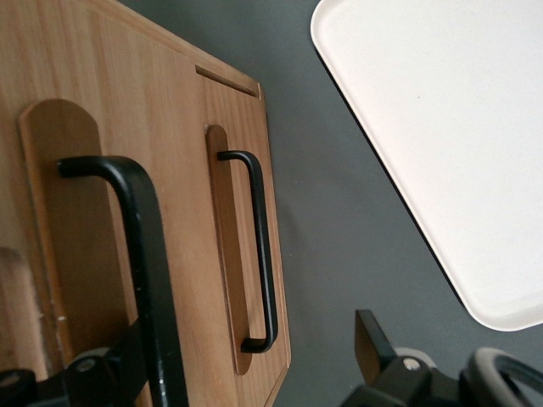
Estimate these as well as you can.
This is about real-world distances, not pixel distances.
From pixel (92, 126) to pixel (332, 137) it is 27.1 centimeters.
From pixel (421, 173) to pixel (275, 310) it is 20.2 centimeters.
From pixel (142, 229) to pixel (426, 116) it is 30.5 centimeters.
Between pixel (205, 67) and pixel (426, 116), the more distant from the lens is pixel (426, 116).
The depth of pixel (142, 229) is 11.4 centimeters.
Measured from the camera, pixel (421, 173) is 33.6 centimeters away.
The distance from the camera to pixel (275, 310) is 28.3 centimeters.
